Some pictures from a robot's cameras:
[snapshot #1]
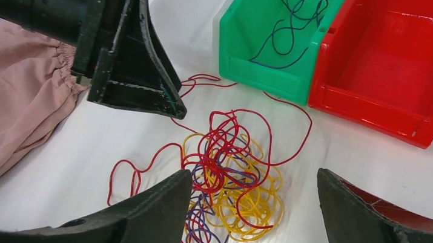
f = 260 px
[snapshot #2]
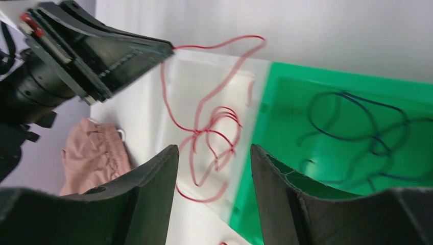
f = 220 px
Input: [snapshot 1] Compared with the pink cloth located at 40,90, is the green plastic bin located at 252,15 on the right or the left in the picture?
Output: Right.
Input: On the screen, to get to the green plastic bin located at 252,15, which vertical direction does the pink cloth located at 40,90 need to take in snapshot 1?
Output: Up.
